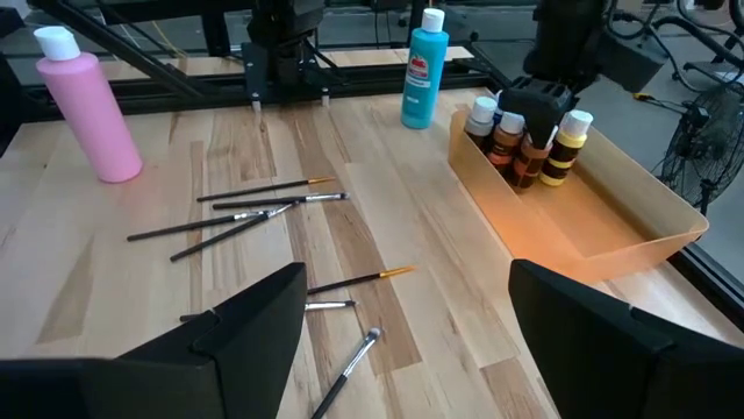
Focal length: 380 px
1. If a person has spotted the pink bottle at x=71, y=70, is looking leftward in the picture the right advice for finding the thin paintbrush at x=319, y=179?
No.
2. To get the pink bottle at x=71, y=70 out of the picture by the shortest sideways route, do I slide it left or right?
Left.
